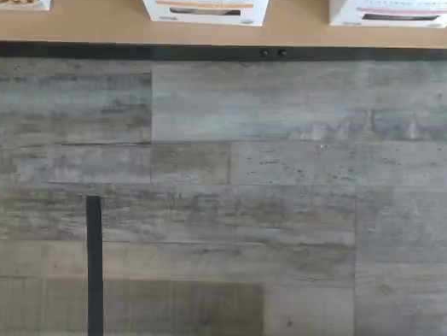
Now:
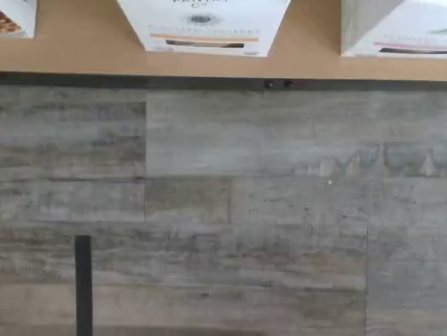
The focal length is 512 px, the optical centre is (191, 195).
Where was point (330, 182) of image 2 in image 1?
[322, 146]
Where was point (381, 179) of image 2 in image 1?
[369, 143]
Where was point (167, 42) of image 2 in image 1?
[171, 10]
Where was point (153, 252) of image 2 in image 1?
[158, 211]
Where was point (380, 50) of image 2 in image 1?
[364, 17]
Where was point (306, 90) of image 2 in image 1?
[300, 60]
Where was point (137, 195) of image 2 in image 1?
[144, 158]
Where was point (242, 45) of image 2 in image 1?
[239, 13]
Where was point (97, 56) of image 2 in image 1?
[107, 26]
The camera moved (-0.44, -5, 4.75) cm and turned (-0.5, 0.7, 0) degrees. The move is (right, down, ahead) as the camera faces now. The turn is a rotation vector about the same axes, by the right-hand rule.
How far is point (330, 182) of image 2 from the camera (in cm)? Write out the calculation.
Same point in image 1: (322, 146)
Lens distortion: small
With the camera's turn undone = (322, 146) rotated by (0.5, -0.7, 0) degrees = (315, 142)
Parallax in y = 142 - 182 = -40 px
Pixels from centre = 142 - 195 = -53 px
Depth = (focal length · move down - pixels from centre · move ahead) / parallax = (512 · (-5) - (-53) · 4.75) / (-40) = (-2560 - (-251.75)) / (-40) = -2308.25 / (-40) = 57.7 cm
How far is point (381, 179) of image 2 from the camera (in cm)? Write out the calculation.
Same point in image 1: (369, 143)
Lens distortion: small
With the camera's turn undone = (369, 143) rotated by (0.5, -0.7, 0) degrees = (362, 139)
Parallax in y = 139 - 179 = -40 px
Pixels from centre = 139 - 195 = -56 px
Depth = (focal length · move down - pixels from centre · move ahead) / parallax = (512 · (-5) - (-56) · 4.75) / (-40) = (-2560 - (-266)) / (-40) = -2294 / (-40) = 57.4 cm
